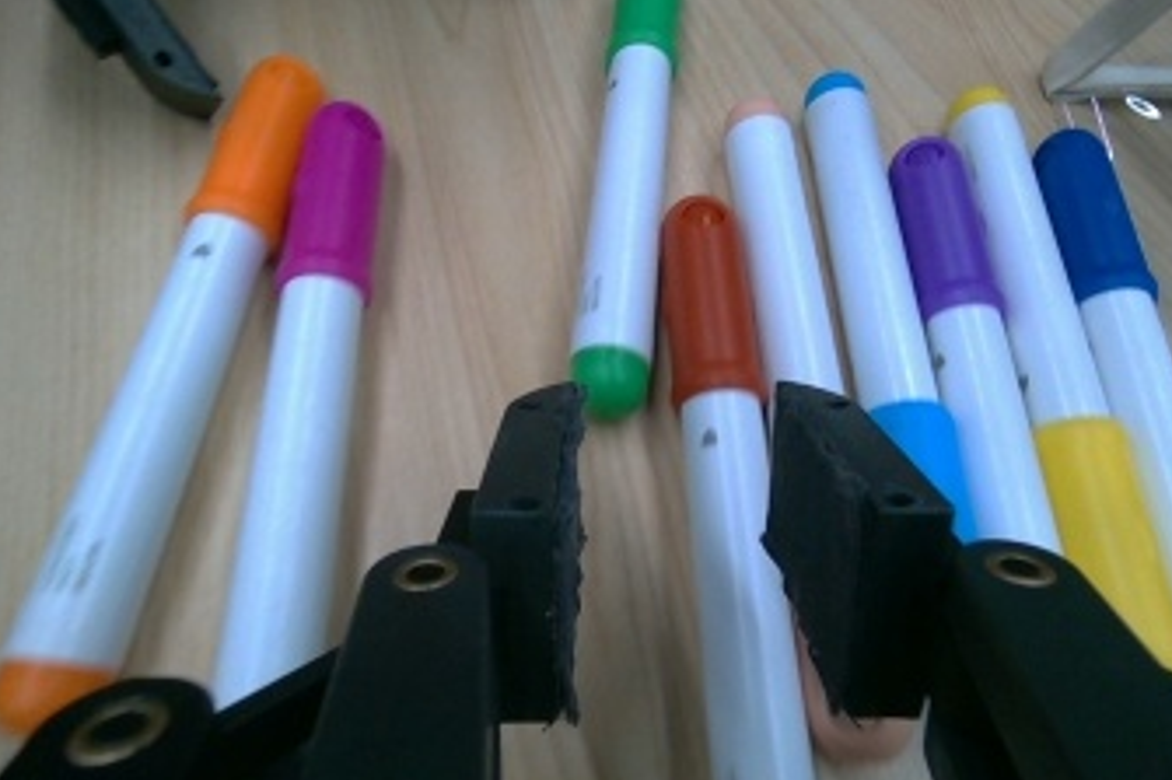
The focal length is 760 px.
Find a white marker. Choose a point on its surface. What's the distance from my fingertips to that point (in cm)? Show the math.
Where the fingertips would meet: at (671, 436), depth ≈ 11.2 cm
White marker: at (274, 634), depth ≈ 11.0 cm
Ahead = object depth - fingertip depth = 11.0 - 11.2 = -0.2 cm
Right of the fingertips ≈ -5.8 cm
Down from the fingertips ≈ 2.9 cm
Total distance = √(ahead² + right² + down²) = √((-0.2)² + (-5.8)² + 2.9²) = 6.5 cm
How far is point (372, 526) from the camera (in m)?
0.132
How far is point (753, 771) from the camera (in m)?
0.105
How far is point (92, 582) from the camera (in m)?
0.111
